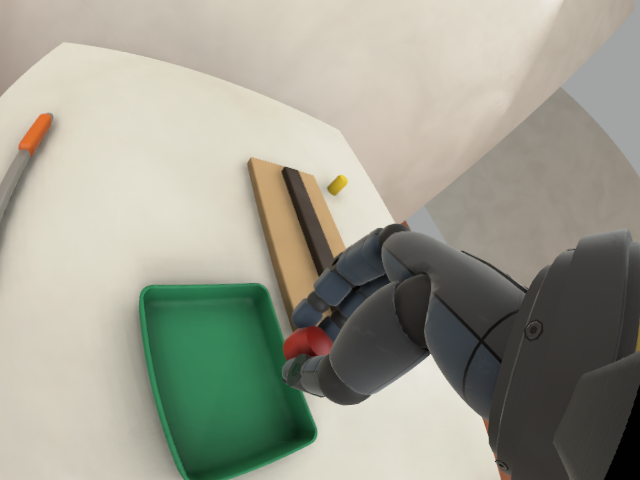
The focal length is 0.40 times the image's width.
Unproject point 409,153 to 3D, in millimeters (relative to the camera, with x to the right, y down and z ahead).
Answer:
(408, -394, 1082)

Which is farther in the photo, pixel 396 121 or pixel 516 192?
pixel 516 192

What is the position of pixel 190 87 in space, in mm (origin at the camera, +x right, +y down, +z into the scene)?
(-218, -257, 343)

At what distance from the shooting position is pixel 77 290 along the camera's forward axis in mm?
120

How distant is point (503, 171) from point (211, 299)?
12.687 feet

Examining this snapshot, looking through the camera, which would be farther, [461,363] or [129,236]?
[129,236]

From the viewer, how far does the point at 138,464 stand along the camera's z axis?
0.279 feet

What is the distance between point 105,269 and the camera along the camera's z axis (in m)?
0.14

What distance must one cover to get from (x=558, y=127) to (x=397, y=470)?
4.11 metres

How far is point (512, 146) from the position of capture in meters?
2.73

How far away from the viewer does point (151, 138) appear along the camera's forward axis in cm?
23.7

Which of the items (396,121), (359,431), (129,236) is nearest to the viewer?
(129,236)

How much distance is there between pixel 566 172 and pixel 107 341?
399.8cm

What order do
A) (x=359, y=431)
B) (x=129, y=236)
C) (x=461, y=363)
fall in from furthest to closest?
(x=359, y=431), (x=129, y=236), (x=461, y=363)

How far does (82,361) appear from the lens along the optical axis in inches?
3.95

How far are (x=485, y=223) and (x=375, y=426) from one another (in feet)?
11.91

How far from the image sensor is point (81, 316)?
0.12 m

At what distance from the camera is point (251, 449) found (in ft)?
0.44

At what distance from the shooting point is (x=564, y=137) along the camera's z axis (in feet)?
6.96

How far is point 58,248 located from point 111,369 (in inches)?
3.88

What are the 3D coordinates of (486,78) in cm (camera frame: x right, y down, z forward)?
(69.5, -67.4, 76.8)

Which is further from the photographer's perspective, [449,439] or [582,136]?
[582,136]

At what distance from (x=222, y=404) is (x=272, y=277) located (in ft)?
0.42
